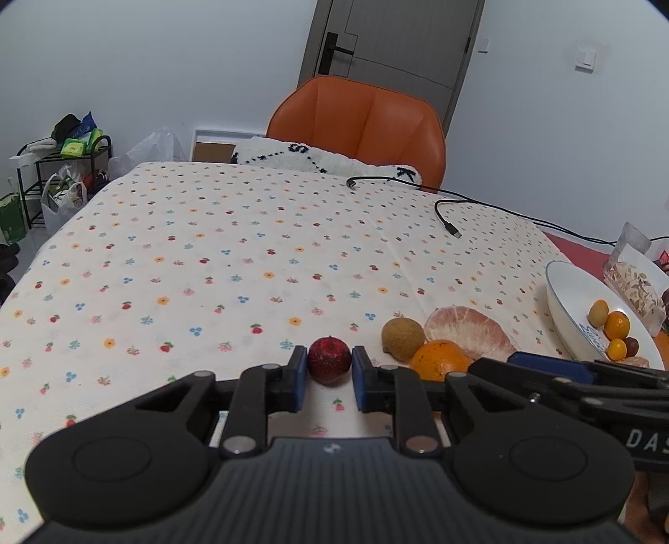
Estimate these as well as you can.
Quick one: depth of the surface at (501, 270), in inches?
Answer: Roughly 13.1 in.
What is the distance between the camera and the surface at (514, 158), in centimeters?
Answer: Its depth is about 110.4 cm.
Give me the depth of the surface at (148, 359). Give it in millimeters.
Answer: I'd say 148 mm.
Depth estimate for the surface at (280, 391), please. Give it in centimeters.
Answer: 10.1 cm.
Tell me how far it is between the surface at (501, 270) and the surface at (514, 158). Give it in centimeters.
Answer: roughly 109.7 cm
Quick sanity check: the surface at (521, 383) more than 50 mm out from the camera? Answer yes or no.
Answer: yes
